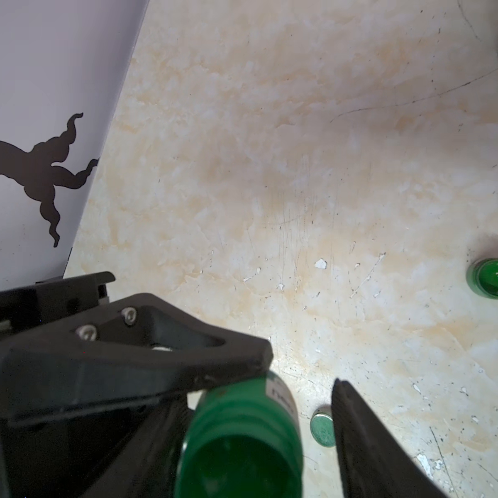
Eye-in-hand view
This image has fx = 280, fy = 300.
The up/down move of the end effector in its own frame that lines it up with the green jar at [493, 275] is 4 cm down.
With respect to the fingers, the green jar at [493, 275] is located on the right.
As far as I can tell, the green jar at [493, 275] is 24 cm from the camera.
